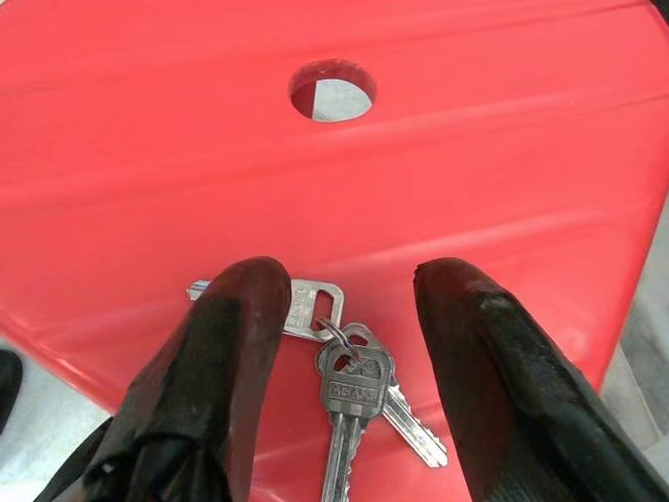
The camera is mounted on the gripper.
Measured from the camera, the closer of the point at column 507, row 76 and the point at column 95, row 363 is the point at column 95, row 363.
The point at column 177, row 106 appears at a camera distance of 14.4 cm.
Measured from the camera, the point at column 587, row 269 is 13.5 cm away.
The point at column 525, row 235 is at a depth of 13.7 cm.
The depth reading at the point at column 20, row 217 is 12.7 cm.
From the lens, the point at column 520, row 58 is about 16.4 cm away.
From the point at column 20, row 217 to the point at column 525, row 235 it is 15.6 cm.
